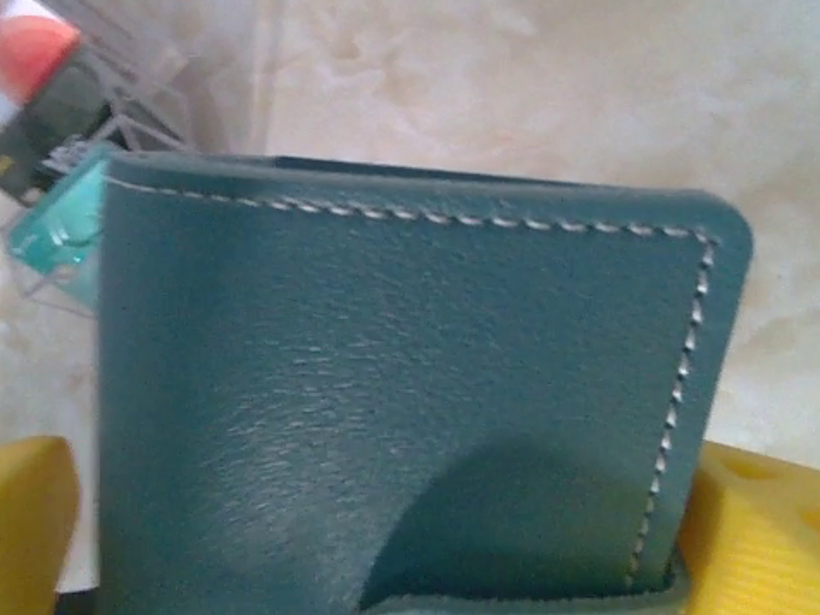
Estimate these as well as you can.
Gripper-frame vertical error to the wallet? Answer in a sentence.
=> Aligning the fingers with the wallet, as seen in the wrist camera, takes a vertical move of 3 centimetres up.
